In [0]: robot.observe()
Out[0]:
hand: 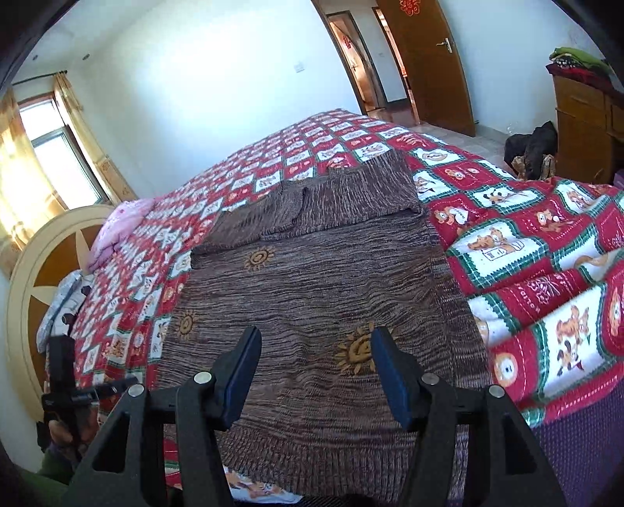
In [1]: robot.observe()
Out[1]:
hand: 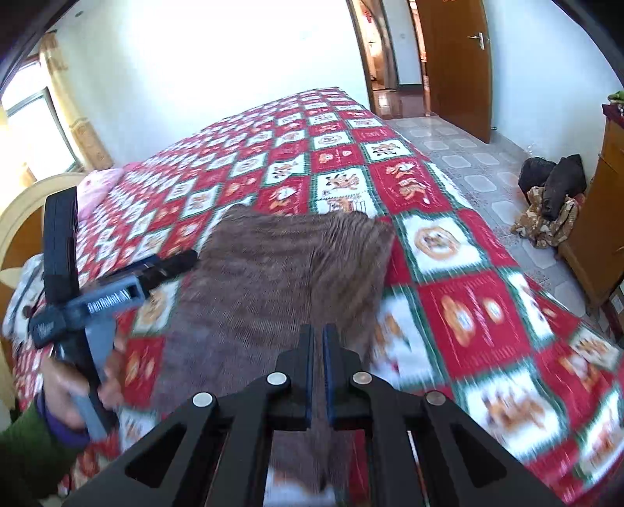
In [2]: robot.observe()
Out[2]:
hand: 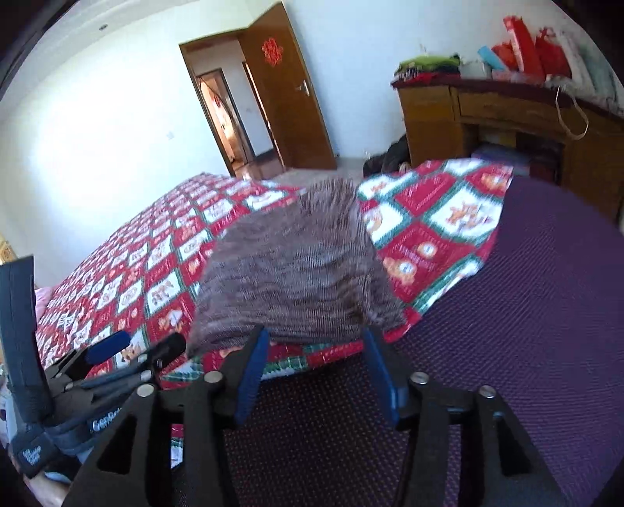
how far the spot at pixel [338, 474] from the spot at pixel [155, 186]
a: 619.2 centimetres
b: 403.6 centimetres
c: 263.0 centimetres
c
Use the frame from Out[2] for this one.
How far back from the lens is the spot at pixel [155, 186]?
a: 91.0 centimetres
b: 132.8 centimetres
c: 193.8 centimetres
c
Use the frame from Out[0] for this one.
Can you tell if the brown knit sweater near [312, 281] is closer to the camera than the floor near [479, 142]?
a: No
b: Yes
b
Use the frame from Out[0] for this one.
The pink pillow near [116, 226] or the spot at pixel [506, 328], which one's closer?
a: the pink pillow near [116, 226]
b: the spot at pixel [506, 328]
b
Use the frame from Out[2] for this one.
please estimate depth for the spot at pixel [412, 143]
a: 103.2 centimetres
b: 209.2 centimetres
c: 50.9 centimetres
a
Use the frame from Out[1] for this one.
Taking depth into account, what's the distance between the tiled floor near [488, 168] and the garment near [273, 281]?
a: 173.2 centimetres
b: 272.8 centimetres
a
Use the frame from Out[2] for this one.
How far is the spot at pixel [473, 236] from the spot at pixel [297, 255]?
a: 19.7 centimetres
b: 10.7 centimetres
a
